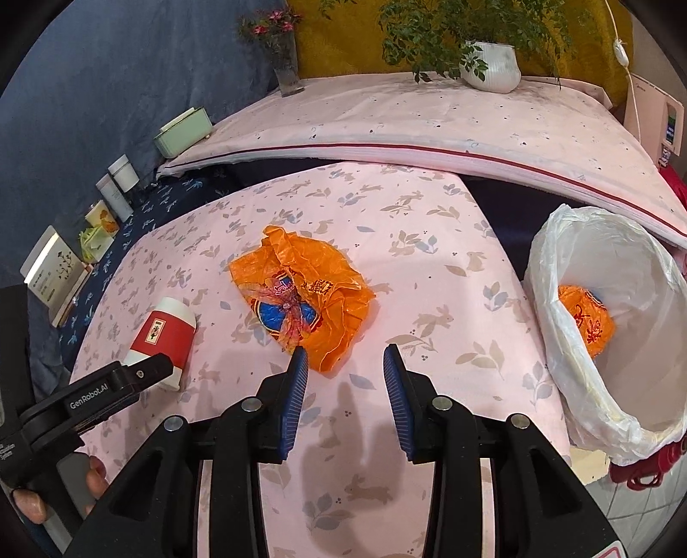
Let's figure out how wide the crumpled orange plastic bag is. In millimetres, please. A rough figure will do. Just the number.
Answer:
89
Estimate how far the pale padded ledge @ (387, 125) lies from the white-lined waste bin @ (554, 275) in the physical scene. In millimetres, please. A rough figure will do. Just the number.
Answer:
306
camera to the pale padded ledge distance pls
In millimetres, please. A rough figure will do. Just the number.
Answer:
332
